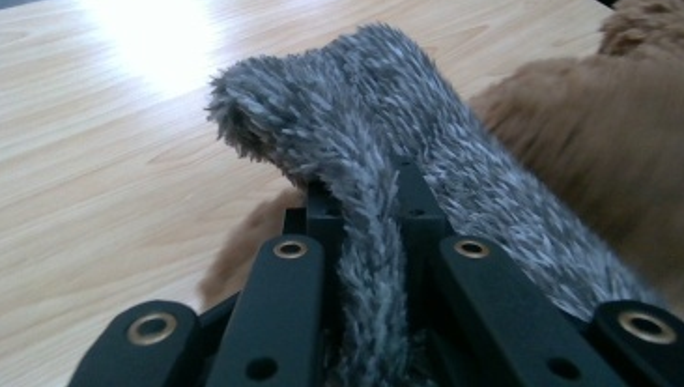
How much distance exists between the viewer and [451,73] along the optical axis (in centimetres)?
34.1

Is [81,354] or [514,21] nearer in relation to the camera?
[81,354]

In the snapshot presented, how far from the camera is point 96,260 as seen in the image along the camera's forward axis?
0.21 metres

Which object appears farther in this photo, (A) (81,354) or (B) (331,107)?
(A) (81,354)

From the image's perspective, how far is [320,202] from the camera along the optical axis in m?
0.09

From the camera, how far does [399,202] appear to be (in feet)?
0.30

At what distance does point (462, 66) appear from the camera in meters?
0.35

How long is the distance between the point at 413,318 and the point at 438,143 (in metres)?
0.07

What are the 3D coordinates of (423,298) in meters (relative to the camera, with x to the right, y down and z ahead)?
(0.017, 0.022, 0.085)

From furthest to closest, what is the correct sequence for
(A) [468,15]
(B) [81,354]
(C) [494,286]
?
(A) [468,15] > (B) [81,354] > (C) [494,286]

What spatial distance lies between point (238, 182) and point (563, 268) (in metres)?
0.20

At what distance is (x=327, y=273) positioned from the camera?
0.286 ft

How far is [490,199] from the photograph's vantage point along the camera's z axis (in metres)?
0.12

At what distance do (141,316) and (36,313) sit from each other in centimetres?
18.3

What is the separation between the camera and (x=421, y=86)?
146 mm

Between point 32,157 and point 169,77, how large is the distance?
0.10 m

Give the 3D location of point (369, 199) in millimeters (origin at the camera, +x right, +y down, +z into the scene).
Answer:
(6, 1, 87)

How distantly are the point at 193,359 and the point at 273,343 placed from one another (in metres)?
0.01

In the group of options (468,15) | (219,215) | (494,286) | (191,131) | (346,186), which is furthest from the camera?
(468,15)

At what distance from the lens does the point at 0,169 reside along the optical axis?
0.785 feet

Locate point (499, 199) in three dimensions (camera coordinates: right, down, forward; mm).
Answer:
(46, 2, 118)

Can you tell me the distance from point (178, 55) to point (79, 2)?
0.372ft

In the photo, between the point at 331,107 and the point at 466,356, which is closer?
the point at 466,356
